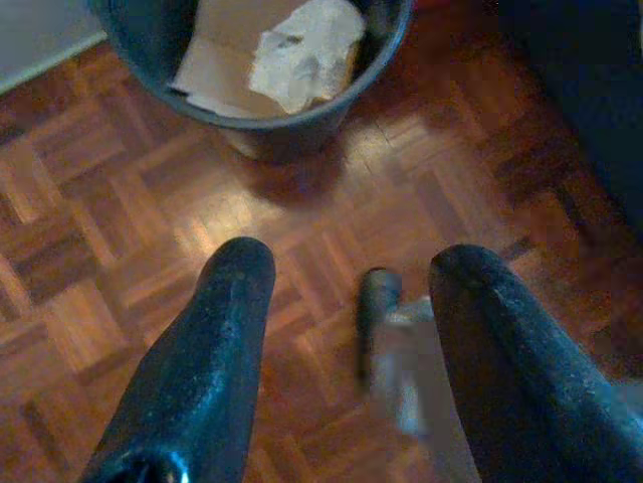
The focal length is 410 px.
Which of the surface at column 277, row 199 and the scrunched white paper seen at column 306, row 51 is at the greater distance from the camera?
The surface at column 277, row 199 lies farther out.
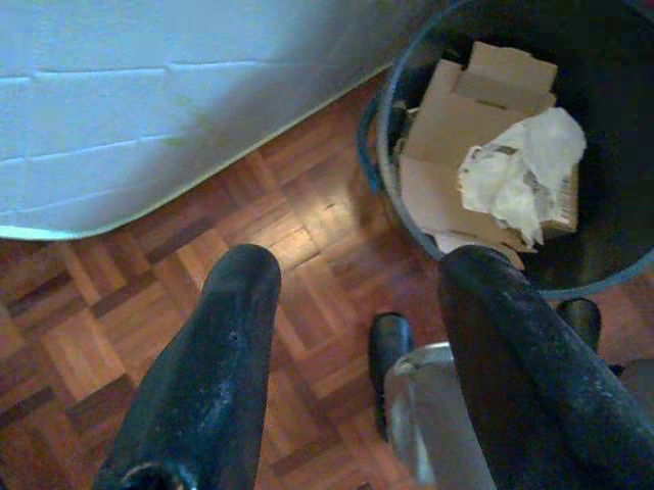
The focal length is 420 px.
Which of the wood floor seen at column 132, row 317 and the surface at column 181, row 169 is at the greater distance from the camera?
The wood floor seen at column 132, row 317 lies farther out.
